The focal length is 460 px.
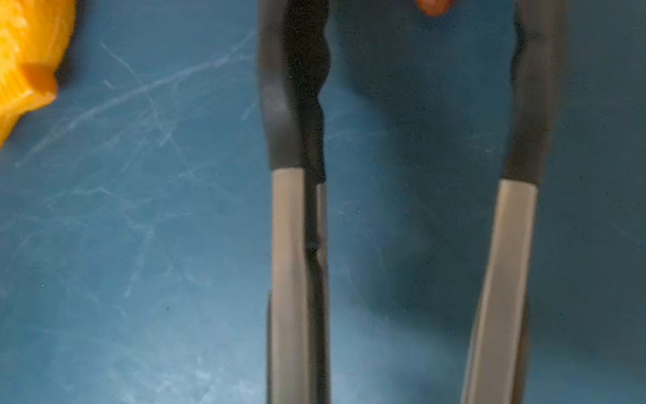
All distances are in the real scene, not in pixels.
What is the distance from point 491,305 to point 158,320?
10.2 centimetres

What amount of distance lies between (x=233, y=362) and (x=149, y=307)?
0.096 feet

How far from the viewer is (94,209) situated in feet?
0.477

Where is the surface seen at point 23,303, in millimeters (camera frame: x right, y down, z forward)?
(-89, 28, 153)

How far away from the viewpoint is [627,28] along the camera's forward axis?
11.0 cm

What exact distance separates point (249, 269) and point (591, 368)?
0.324ft

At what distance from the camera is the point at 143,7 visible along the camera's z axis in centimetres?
13.8

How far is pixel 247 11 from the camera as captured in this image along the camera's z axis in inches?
5.16

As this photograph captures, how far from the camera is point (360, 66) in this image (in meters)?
0.125

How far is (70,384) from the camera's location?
151mm

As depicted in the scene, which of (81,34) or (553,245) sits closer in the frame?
(553,245)

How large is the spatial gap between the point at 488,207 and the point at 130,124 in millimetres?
105

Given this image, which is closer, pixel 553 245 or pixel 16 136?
pixel 553 245

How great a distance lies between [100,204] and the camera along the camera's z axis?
145 mm

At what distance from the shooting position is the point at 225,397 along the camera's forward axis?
141 mm

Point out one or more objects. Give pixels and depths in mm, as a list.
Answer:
- fish cookie (7, 22): 128 mm

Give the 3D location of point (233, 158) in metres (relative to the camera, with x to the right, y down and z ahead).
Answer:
(-0.024, -0.012, 0.135)
